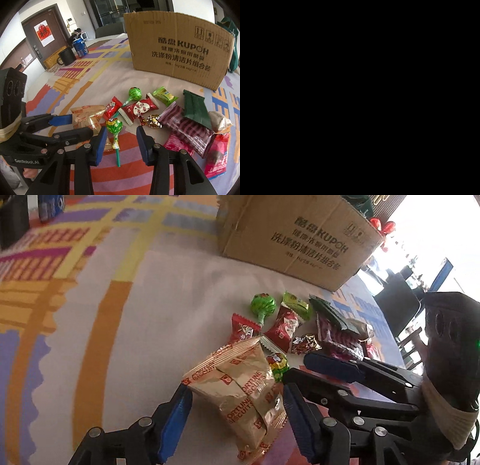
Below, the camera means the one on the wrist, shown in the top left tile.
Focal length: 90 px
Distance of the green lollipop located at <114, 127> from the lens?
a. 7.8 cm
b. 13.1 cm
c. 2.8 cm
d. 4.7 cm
b
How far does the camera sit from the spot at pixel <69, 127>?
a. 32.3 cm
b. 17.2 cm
b
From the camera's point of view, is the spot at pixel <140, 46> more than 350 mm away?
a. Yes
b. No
b
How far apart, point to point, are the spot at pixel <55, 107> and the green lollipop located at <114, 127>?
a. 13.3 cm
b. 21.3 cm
b
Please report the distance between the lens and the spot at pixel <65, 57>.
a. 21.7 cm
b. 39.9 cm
b
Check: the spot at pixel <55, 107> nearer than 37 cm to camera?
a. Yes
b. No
a
